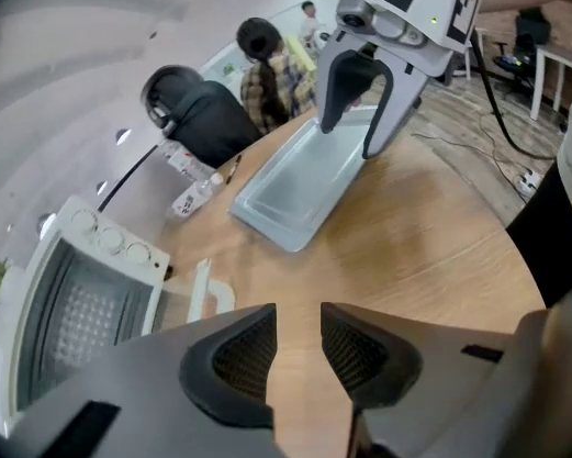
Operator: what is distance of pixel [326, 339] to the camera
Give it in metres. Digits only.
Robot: 0.095
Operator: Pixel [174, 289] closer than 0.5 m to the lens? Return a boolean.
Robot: True
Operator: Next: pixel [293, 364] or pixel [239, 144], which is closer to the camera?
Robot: pixel [293, 364]
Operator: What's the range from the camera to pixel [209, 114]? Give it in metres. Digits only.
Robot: 0.450
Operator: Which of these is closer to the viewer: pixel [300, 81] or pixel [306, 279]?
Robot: pixel [306, 279]
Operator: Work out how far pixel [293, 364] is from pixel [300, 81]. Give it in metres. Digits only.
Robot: 0.964
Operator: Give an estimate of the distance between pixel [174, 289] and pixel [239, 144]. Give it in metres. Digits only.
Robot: 0.523
